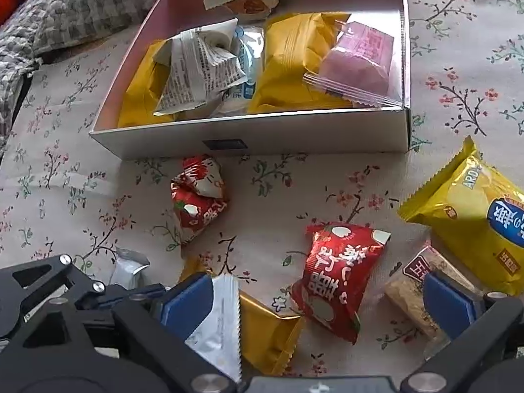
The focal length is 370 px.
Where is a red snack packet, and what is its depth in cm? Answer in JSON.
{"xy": [338, 280], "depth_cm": 17.7}
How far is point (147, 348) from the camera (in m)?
0.07
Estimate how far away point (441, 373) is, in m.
0.06
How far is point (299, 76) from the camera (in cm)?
22.1
